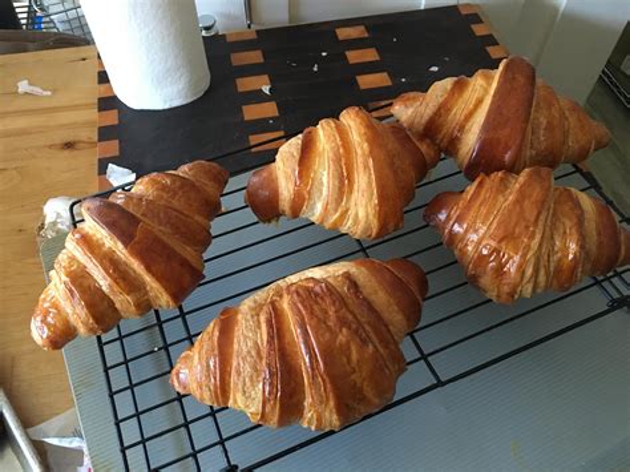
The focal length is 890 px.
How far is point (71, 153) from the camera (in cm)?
67.8
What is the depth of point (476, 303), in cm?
57.3
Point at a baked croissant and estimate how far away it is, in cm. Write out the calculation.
Location: (309, 345)
Opposite edges: (181, 392), (425, 294)
Size in pixels = √((425 - 181)² + (392 - 294)²) = 263 px
Real size ≈ 14.0 cm
Depth = focal length · real size / size in pixels = 890 · 14.0 / 263 = 47.4 cm
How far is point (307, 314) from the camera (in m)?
0.469
